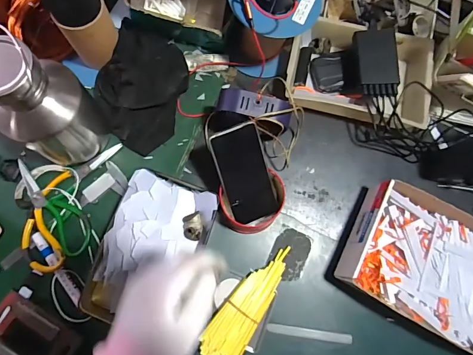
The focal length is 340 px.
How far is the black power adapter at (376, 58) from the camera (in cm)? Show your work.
Opposite edges: (372, 28), (380, 97)
True span ≈ 11.9 cm
Span in pixels = sqrt((380 - 372)^2 + (97 - 28)^2) = 69 px
Depth = focal length * true span / span in pixels = 340 * 11.9 / 69 = 58.6 cm
